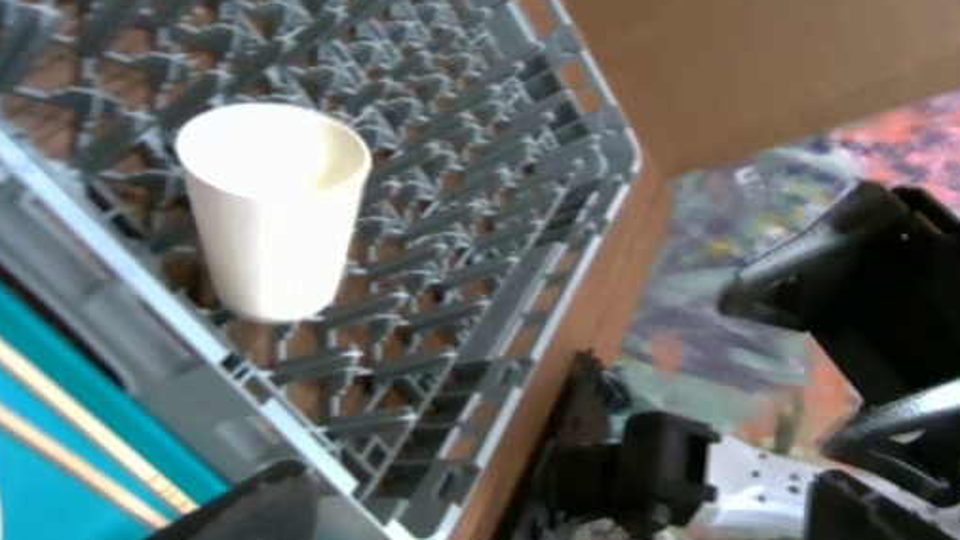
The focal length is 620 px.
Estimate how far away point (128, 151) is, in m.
0.352
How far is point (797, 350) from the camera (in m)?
1.072
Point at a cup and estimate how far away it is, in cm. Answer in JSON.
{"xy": [272, 206], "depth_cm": 25.8}
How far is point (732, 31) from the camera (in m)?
0.776
